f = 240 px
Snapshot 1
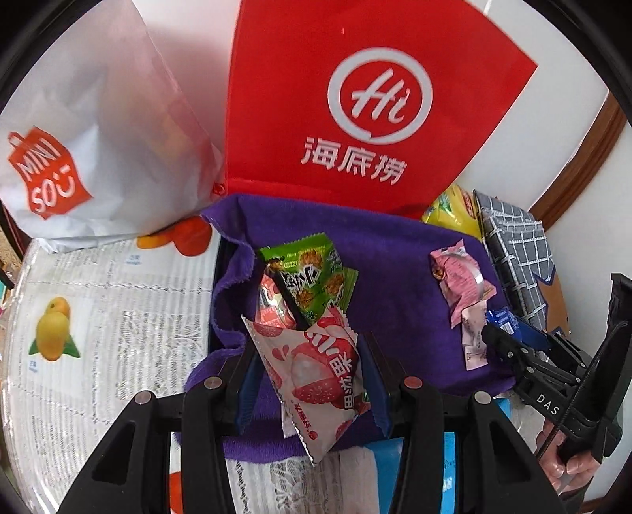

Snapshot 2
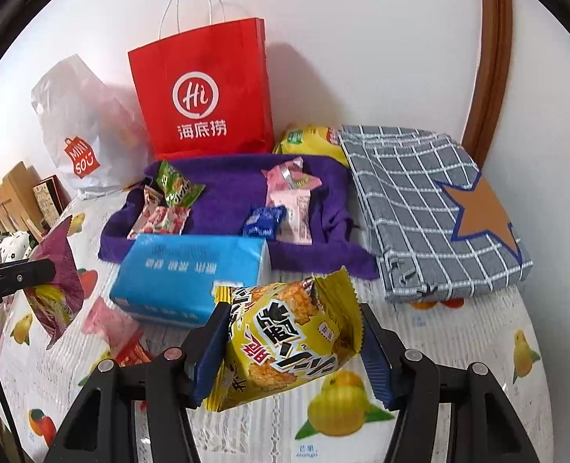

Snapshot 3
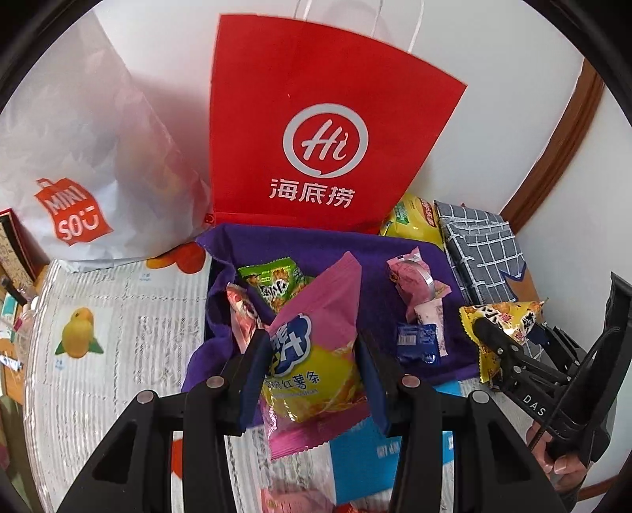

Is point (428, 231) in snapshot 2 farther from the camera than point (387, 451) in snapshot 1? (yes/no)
yes
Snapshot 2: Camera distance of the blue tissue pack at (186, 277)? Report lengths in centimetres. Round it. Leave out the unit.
20
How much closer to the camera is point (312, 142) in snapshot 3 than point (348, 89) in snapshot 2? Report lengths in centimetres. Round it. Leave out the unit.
21
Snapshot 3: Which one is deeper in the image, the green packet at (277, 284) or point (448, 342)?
point (448, 342)
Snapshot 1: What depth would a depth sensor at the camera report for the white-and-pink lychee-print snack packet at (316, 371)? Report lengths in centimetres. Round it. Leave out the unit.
10
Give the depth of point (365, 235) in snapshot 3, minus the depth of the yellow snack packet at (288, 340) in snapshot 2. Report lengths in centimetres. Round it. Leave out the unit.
24
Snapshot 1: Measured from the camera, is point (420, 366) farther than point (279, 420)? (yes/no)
yes
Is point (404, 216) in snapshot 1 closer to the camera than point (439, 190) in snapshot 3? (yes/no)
yes
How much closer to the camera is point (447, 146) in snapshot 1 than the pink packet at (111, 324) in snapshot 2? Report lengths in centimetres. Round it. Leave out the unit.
3
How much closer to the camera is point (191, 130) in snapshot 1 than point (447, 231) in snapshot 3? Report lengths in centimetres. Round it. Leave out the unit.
18
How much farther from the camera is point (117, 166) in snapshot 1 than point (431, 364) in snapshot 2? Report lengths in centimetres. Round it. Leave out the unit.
5
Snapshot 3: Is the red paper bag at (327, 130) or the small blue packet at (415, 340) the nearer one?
red paper bag
